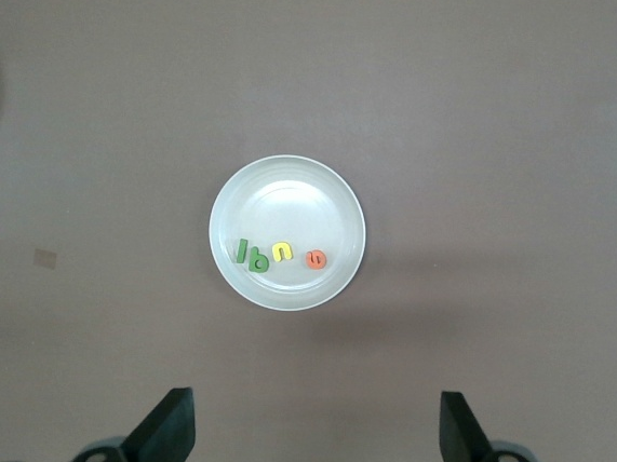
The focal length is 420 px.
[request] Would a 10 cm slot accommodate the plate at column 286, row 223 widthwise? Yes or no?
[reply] No.
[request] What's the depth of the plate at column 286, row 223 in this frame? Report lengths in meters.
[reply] 0.549 m.
